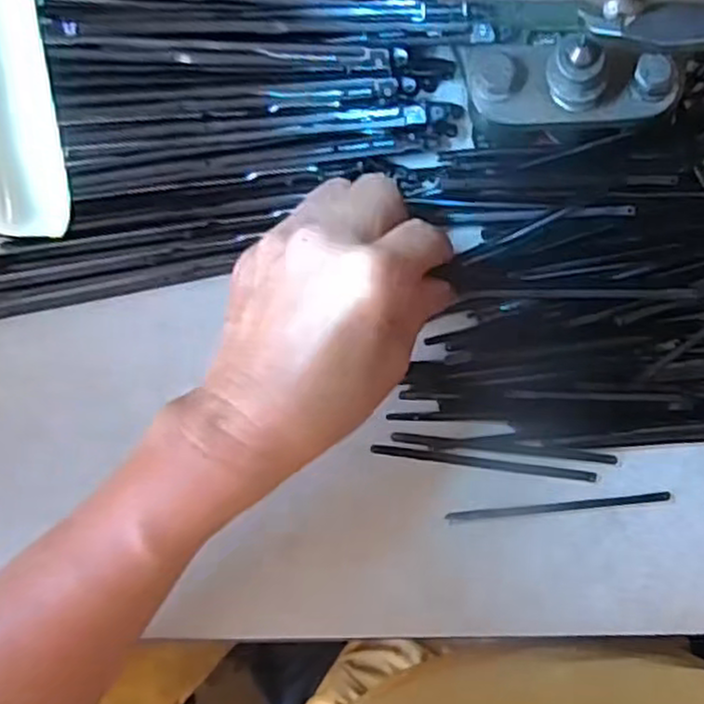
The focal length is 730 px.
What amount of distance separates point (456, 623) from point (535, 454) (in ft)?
0.27

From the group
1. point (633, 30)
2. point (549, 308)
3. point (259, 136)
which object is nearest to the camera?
point (633, 30)

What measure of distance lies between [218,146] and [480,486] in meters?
0.18

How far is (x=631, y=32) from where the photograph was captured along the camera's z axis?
0.24 meters

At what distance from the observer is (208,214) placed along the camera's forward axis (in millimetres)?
356

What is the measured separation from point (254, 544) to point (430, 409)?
0.10 m

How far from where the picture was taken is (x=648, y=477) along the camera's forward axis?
0.30 metres

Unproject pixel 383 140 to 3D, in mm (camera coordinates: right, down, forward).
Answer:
(19, -86, 334)

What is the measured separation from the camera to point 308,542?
0.33 m

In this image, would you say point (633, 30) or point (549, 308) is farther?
point (549, 308)

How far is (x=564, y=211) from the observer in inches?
12.07

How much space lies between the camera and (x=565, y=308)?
1.007 ft

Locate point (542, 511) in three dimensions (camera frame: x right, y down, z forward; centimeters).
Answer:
(8.6, 7.2, 31.3)

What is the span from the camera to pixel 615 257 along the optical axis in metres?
0.31

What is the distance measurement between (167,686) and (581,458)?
321 mm

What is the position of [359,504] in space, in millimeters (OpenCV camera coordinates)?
(6, 70, 329)

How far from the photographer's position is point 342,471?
332 millimetres

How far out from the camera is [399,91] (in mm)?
329

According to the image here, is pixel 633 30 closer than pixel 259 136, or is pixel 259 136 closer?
pixel 633 30

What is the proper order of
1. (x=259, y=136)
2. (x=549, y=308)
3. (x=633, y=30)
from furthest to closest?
(x=259, y=136)
(x=549, y=308)
(x=633, y=30)

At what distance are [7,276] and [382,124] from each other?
0.18m

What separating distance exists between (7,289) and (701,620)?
1.103 feet
